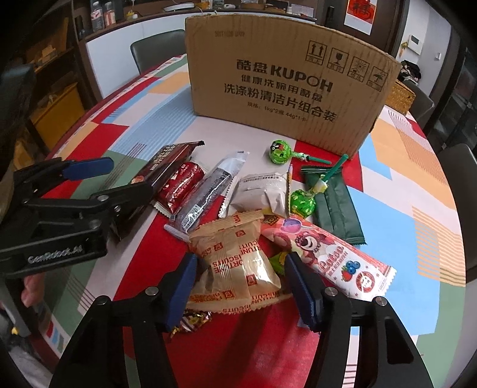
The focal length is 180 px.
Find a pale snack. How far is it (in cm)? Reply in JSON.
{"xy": [264, 192], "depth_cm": 13.9}
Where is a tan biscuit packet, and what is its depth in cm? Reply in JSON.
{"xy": [239, 281], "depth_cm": 9.7}
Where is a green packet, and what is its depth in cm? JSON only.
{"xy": [335, 214], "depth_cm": 15.7}
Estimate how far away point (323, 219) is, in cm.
15.6
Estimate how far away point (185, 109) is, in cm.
25.5
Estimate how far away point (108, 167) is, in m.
0.15
